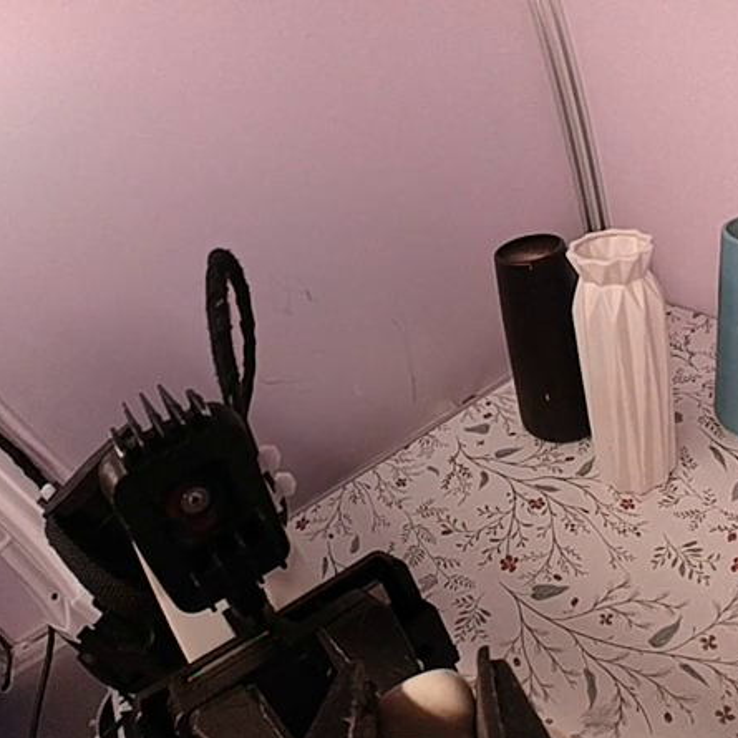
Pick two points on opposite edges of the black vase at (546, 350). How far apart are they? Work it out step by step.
Real size ≈ 22.4 cm
Endpoints: (530, 234), (560, 443)
Size in the image = √((560 - 530)² + (443 - 234)²) = 211 px
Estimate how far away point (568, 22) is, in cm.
63.5
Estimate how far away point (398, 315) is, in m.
0.714
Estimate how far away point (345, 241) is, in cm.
64.4
